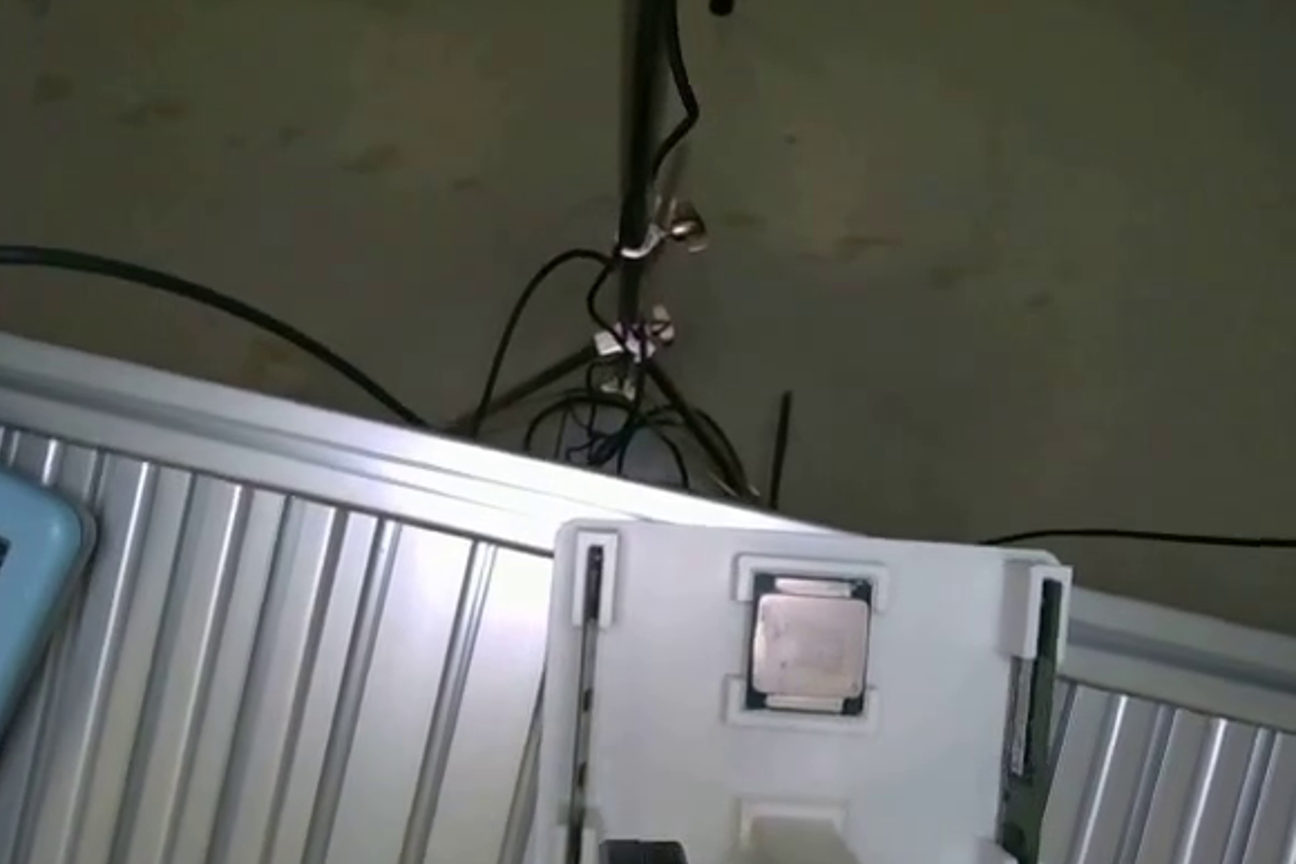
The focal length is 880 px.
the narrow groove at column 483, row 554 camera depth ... 14in
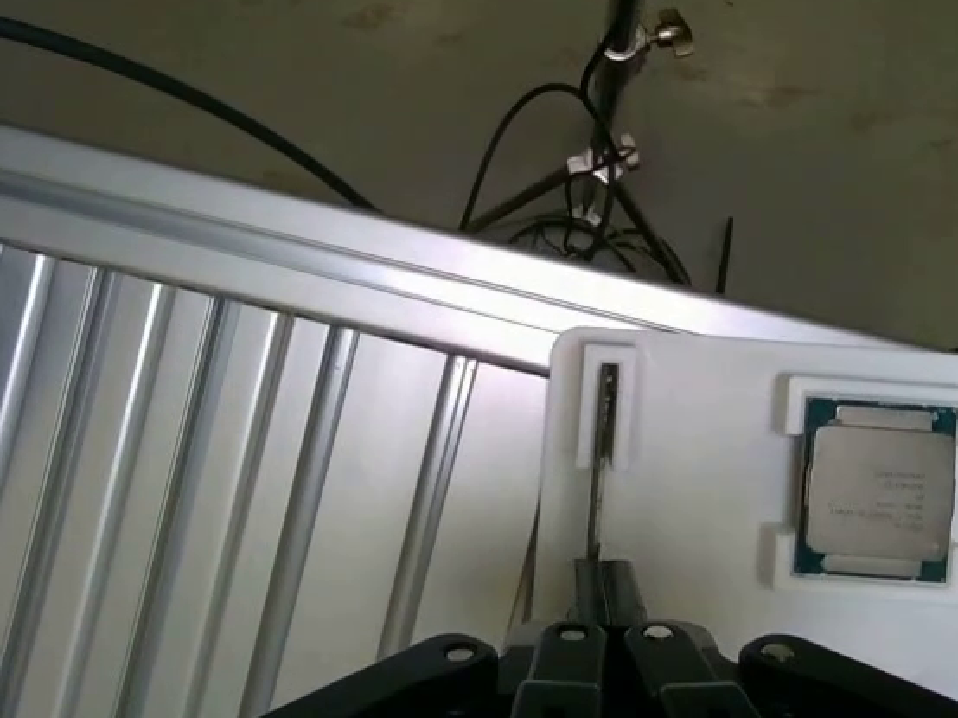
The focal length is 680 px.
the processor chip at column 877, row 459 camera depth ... 8in
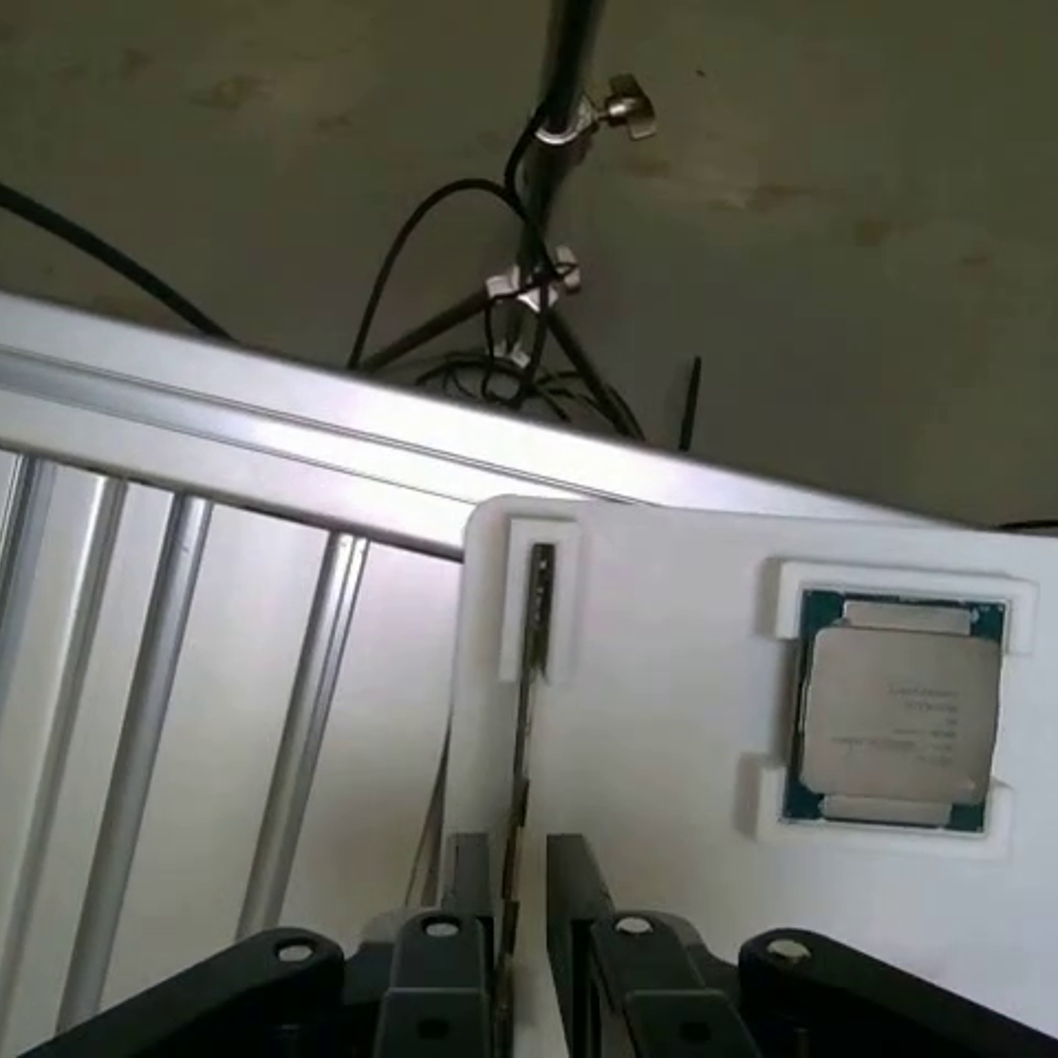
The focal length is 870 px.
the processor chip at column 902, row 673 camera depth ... 8in
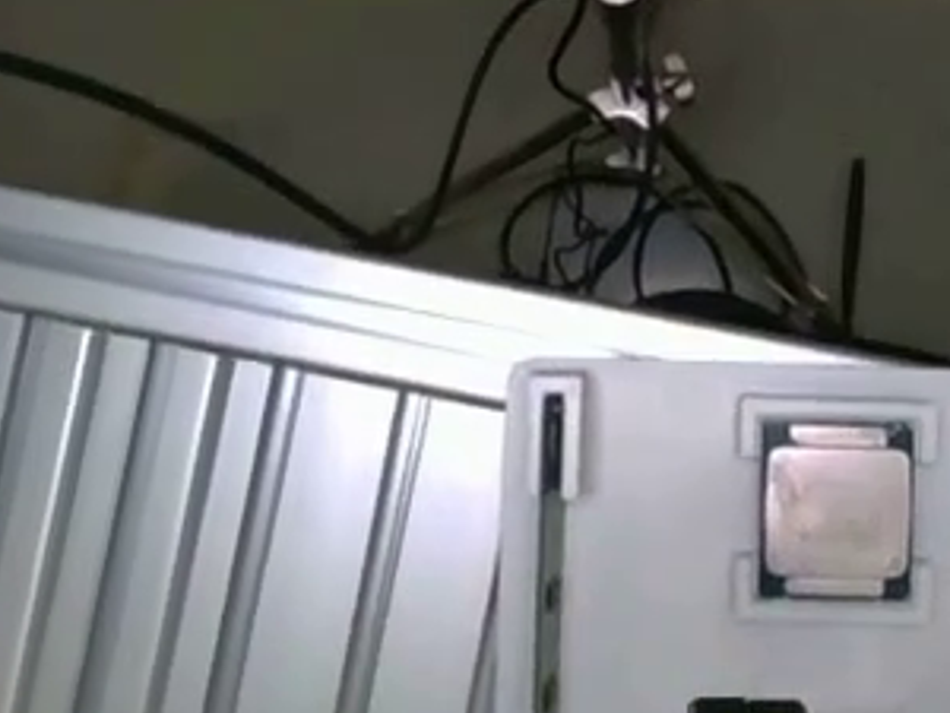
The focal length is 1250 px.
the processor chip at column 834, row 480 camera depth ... 14in
